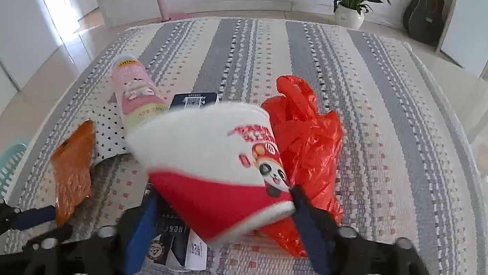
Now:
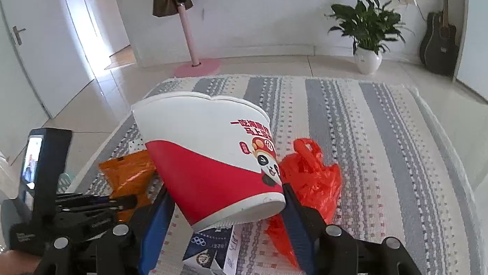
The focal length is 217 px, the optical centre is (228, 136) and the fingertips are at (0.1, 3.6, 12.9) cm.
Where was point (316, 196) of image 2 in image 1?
[314, 152]
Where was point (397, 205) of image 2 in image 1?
[404, 168]
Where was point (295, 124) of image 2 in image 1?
[275, 67]
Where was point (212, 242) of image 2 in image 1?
[167, 222]
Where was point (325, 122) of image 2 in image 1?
[311, 66]
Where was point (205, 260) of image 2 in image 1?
[157, 251]
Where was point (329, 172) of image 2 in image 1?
[329, 121]
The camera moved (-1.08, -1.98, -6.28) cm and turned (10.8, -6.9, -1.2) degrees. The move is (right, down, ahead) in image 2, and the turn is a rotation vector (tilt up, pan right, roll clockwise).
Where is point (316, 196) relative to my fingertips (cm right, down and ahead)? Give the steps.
Same point in image 1: (314, 152)
Lens distortion: too large to triangulate
Depth by eye ≈ 18.4 cm
Right of the camera ≈ 8.1 cm
Down from the camera ≈ 5.6 cm
From the fingertips = (right, down, depth) - fingertips = (8.1, 5.6, 18.4) - (0.1, 3.6, 12.9) = (8.0, 2.0, 5.5) cm
Between the fingers? no
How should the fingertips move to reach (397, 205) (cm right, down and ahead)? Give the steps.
Same point in image 1: (404, 168)
Lens distortion: significant, but it mostly cancels in the depth
Without the rotation = (404, 168) rotated by (-10.8, 6.9, 1.2) degrees = (462, 223)
Disparity in x = 462 - 397 = 65 px
Pixels from centre = 462 - 228 = 234 px
Depth = (focal length * move right - pixels from centre * move ahead) / disparity = (217 * (-1.08) - 234 * (-6.28)) / 65 = (-234.36 - (-1469.52)) / 65 = 1235.16 / 65 = 19.0 cm
Right of the camera ≈ 20.2 cm
Down from the camera ≈ 8.3 cm
From the fingertips = (right, down, depth) - fingertips = (20.2, 8.3, 19.0) - (0.1, 3.6, 12.9) = (20.1, 4.7, 6.1) cm
Between the fingers? no
